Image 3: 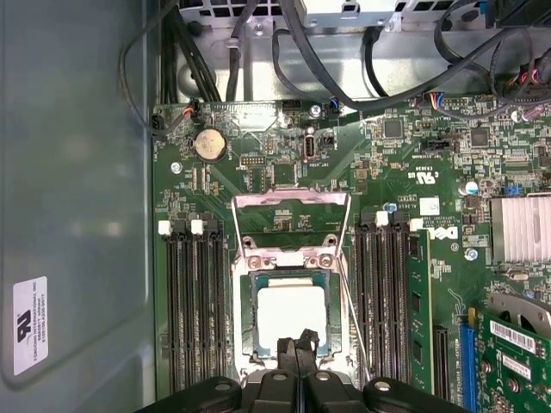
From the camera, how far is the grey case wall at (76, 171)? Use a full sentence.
The grey case wall at (76, 171) has a depth from the camera of 149 mm.

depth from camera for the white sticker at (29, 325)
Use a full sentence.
Measured from the camera, the white sticker at (29, 325) is 118 mm away.

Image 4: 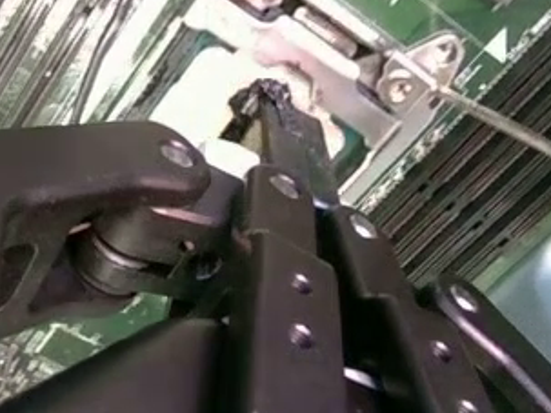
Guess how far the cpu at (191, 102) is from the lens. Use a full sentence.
The depth of the cpu at (191, 102) is 172 mm.

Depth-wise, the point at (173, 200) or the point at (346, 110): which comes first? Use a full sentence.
Comparing how far the point at (173, 200) and the point at (346, 110) are from the camera, the nearer is the point at (173, 200).

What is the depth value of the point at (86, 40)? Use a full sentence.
From where the picture was taken, the point at (86, 40) is about 167 mm away.

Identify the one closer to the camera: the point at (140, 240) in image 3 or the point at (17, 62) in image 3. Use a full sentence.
Comparing how far the point at (140, 240) in image 3 and the point at (17, 62) in image 3 are from the camera, the nearer is the point at (17, 62) in image 3.

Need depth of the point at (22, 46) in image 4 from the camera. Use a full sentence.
Along the camera's viewing axis, the point at (22, 46) in image 4 is 166 mm out.

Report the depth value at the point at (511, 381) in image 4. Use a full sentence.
Measured from the camera, the point at (511, 381) in image 4 is 113 mm away.

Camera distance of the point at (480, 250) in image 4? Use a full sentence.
The point at (480, 250) in image 4 sits 209 mm from the camera.

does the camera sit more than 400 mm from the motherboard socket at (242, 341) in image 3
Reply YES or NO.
NO

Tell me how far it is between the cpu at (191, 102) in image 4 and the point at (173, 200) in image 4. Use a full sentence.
The point at (173, 200) in image 4 lies at a distance from the cpu at (191, 102) in image 4 of about 66 mm.

